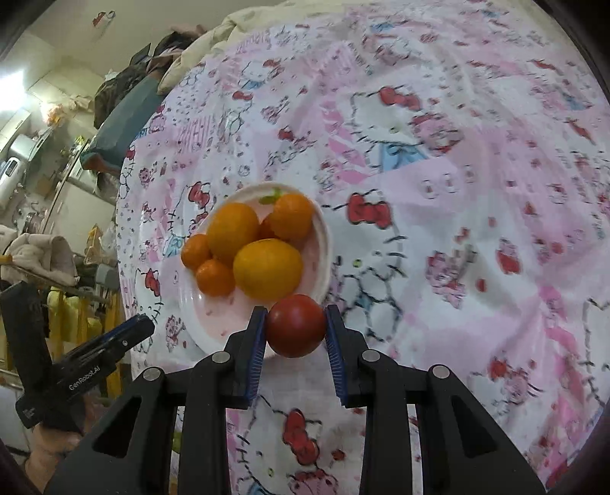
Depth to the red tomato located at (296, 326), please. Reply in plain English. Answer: 10.3 cm.
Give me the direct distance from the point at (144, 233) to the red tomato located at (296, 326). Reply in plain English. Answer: Roughly 37.8 cm.
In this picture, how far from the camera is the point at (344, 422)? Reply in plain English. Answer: 15.0 cm or so.
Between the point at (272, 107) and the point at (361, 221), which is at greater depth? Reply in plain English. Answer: The point at (272, 107) lies farther out.
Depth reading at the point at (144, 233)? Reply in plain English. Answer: Approximately 35.8 cm.
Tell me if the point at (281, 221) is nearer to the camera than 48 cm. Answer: yes
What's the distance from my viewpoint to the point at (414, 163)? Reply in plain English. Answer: I'd estimate 18.7 cm.
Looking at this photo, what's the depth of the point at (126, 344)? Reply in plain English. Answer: It's about 16.0 cm away.
